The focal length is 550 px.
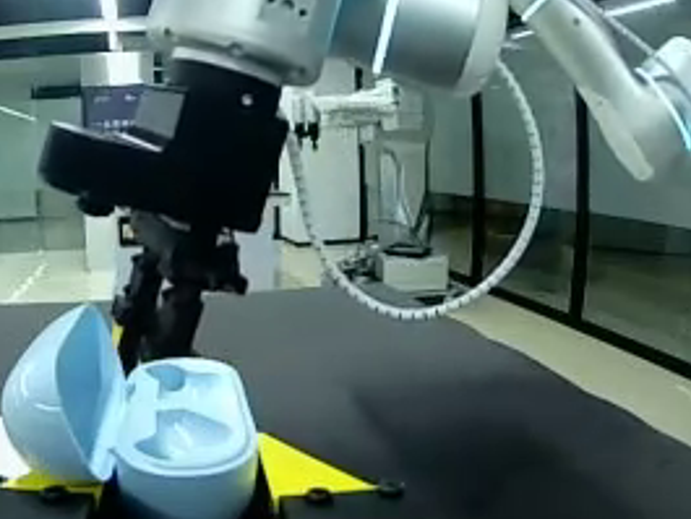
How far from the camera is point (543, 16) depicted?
1.972 ft

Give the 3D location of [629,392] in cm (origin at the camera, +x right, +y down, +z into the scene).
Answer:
(115.3, 51.6, 192.5)

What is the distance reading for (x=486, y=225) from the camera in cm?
372.7

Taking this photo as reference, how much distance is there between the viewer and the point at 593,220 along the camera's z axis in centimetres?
285.9

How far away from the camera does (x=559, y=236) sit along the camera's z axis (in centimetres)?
307.7

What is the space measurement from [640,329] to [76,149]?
2802 mm

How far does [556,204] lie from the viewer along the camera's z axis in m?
3.08

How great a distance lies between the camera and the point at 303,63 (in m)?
0.25

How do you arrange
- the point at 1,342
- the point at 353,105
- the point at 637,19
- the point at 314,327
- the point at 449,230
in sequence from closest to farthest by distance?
the point at 1,342, the point at 314,327, the point at 637,19, the point at 353,105, the point at 449,230

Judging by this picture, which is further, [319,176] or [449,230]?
[319,176]

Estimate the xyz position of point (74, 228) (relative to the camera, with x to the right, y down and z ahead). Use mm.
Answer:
(-2334, -265, 4341)

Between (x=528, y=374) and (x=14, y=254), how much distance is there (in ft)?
15.39

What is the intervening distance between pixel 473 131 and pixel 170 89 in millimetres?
3762

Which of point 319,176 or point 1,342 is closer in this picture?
point 1,342

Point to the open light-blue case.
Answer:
(176, 457)

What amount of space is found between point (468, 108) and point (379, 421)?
148.00 inches

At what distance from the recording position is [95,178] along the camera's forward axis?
0.730 feet

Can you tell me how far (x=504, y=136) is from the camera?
3510 mm
